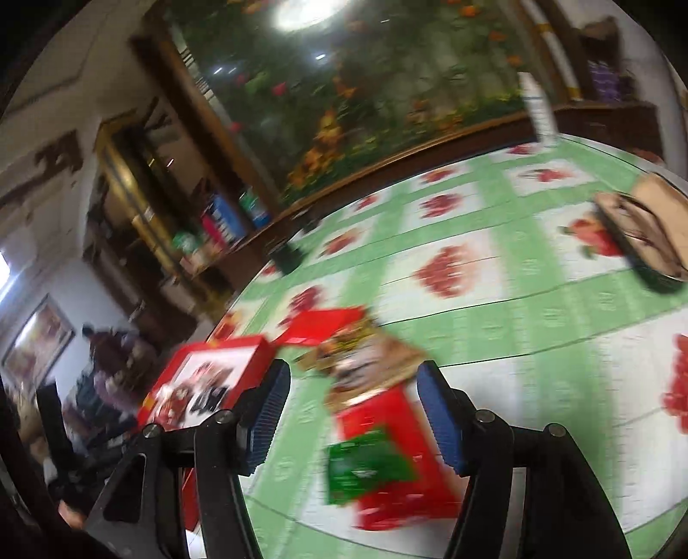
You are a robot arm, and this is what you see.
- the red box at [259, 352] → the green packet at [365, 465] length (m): 0.21
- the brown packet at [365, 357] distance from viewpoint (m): 0.19
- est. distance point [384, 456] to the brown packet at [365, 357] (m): 0.08
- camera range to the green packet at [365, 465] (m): 0.12
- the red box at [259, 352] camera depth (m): 0.30
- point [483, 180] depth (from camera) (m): 0.40
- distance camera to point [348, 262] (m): 0.42
